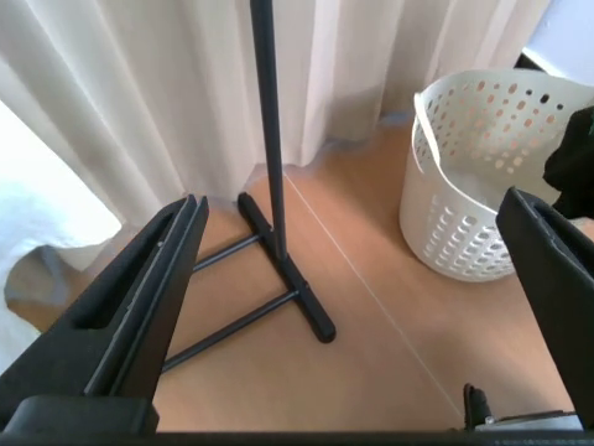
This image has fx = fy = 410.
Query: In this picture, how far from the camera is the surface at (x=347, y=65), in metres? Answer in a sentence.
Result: The distance from the camera to the surface at (x=347, y=65) is 0.882 metres.
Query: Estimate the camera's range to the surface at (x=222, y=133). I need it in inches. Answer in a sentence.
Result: In camera coordinates, the surface at (x=222, y=133) has a depth of 31.4 inches.
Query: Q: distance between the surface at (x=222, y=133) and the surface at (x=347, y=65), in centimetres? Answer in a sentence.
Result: A straight line from the surface at (x=222, y=133) to the surface at (x=347, y=65) would be 31.8 centimetres long.
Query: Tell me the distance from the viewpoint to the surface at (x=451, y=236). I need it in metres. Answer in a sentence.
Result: Along the camera's viewing axis, the surface at (x=451, y=236) is 0.738 metres out.
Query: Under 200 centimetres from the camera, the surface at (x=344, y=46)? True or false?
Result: true
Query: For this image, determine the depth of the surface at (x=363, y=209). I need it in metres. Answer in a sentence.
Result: From the viewpoint of this photo, the surface at (x=363, y=209) is 1.012 metres away.
